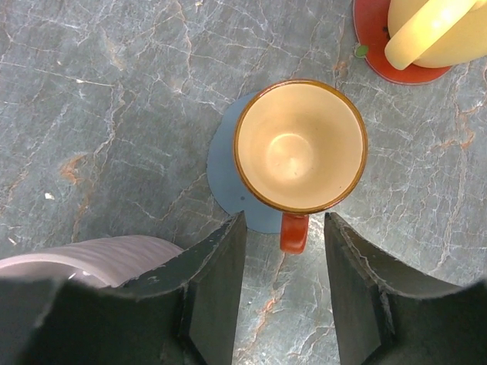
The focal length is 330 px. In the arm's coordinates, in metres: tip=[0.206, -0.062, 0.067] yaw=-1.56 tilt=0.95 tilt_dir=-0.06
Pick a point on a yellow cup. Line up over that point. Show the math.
Yellow cup: at (478, 18)
Going straight down, the gripper lands at: (283, 217)
Gap right in the image ~ 0.084 m
Gap up in the image ~ 0.087 m
Image right, in the arm's axes = (cos(yaw), sin(yaw)) = (cos(-1.56), sin(-1.56)) = (0.011, -1.000)
Image up, in the arm's axes = (-sin(yaw), cos(yaw)) = (1.000, 0.011)
Move = gap right * image right + gap up * image up = 0.084 * (0.011, -1.000) + 0.087 * (1.000, 0.011) = (0.088, -0.083) m
Goal = tip + move = (0.206, -0.062) + (0.088, -0.083) = (0.294, -0.145) m
Length of the move = sqrt(0.088**2 + (-0.083)**2) = 0.121 m
Lined up before the move (within 0.02 m)? 0.121 >= 0.02, so no
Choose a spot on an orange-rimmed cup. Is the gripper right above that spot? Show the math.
Orange-rimmed cup: at (300, 142)
Going straight down, the gripper lands at: (283, 217)
Gap right in the image ~ 0.009 m
Gap up in the image ~ 0.037 m
Image right, in the arm's axes = (cos(yaw), sin(yaw)) = (cos(-1.56), sin(-1.56)) = (0.011, -1.000)
Image up, in the arm's axes = (-sin(yaw), cos(yaw)) = (1.000, 0.011)
Move = gap right * image right + gap up * image up = 0.009 * (0.011, -1.000) + 0.037 * (1.000, 0.011) = (0.037, -0.009) m
Goal = tip + move = (0.206, -0.062) + (0.037, -0.009) = (0.243, -0.071) m
Length of the move = sqrt(0.037**2 + (-0.009)**2) = 0.038 m
Lined up (within 0.02 m)? 0.038 >= 0.02, so no
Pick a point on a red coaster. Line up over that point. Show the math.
Red coaster: at (420, 78)
Going straight down, the gripper lands at: (283, 217)
Gap right in the image ~ 0.097 m
Gap up in the image ~ 0.090 m
Image right, in the arm's axes = (cos(yaw), sin(yaw)) = (cos(-1.56), sin(-1.56)) = (0.011, -1.000)
Image up, in the arm's axes = (-sin(yaw), cos(yaw)) = (1.000, 0.011)
Move = gap right * image right + gap up * image up = 0.097 * (0.011, -1.000) + 0.090 * (1.000, 0.011) = (0.091, -0.096) m
Goal = tip + move = (0.206, -0.062) + (0.091, -0.096) = (0.297, -0.158) m
Length of the move = sqrt(0.091**2 + (-0.096)**2) = 0.132 m
Lined up before the move (within 0.02 m)? 0.132 >= 0.02, so no
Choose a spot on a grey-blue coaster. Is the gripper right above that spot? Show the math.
Grey-blue coaster: at (236, 199)
Going straight down, the gripper lands at: (283, 217)
Gap right in the image ~ -0.026 m
Gap up in the image ~ 0.008 m
Image right, in the arm's axes = (cos(yaw), sin(yaw)) = (cos(-1.56), sin(-1.56)) = (0.011, -1.000)
Image up, in the arm's axes = (-sin(yaw), cos(yaw)) = (1.000, 0.011)
Move = gap right * image right + gap up * image up = -0.026 * (0.011, -1.000) + 0.008 * (1.000, 0.011) = (0.008, 0.026) m
Goal = tip + move = (0.206, -0.062) + (0.008, 0.026) = (0.214, -0.036) m
Length of the move = sqrt(0.008**2 + 0.026**2) = 0.027 m
Lined up (within 0.02 m)? 0.027 >= 0.02, so no
